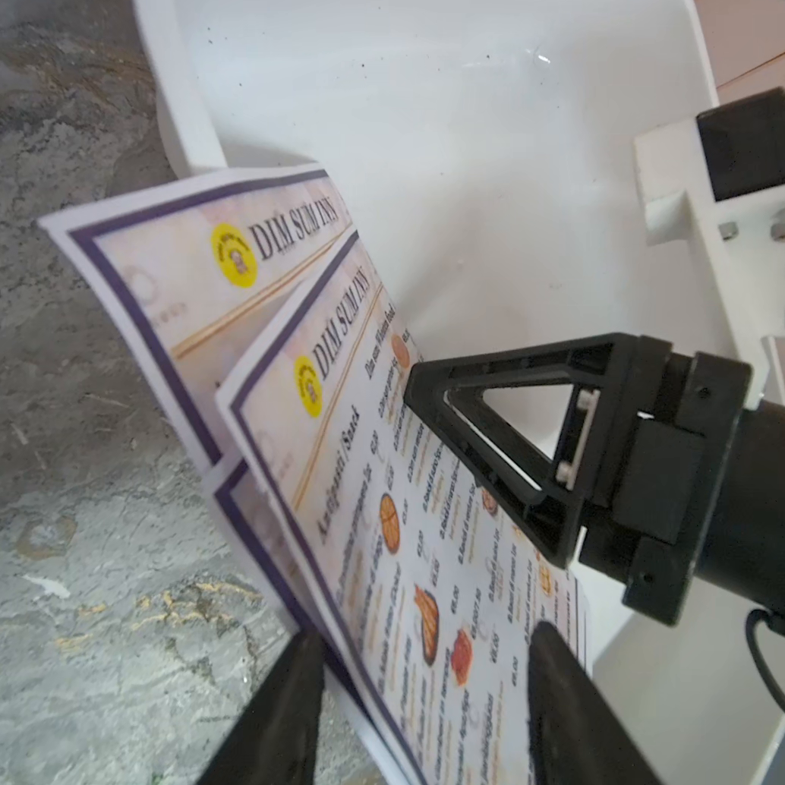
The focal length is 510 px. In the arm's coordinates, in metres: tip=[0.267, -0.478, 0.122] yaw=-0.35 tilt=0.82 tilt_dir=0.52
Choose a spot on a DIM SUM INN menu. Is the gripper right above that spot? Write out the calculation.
DIM SUM INN menu: pixel (434, 588)
Spot straight below the gripper: (376, 616)
Gap right in the image ~ 0.034 m
Gap up in the image ~ -0.007 m (as if seen from straight overhead; perspective puts the point's pixel above the landing spot)
Image right, in the arm's axes = (cos(yaw), sin(yaw)) = (cos(-0.35), sin(-0.35)) = (0.939, -0.343)
Image up, in the arm's axes = (-sin(yaw), cos(yaw)) = (0.343, 0.939)
Move = gap right * image right + gap up * image up = 0.034 * (0.939, -0.343) + (-0.007) * (0.343, 0.939) = (0.030, -0.018) m
Target = tip + move = (0.267, -0.478) + (0.030, -0.018) = (0.297, -0.496) m
Distance to move = sqrt(0.030**2 + (-0.018)**2) = 0.035 m
Lined up (within 0.02 m)? 0.035 >= 0.02, so no
